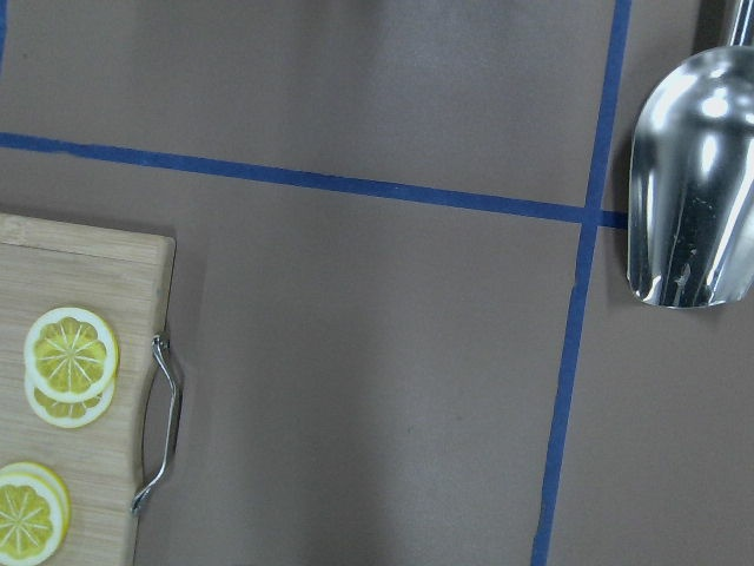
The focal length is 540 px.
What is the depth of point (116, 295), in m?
0.338
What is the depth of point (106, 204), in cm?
35.4
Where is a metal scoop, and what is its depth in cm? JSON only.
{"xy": [695, 201], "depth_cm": 31.2}
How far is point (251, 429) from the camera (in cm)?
35.0
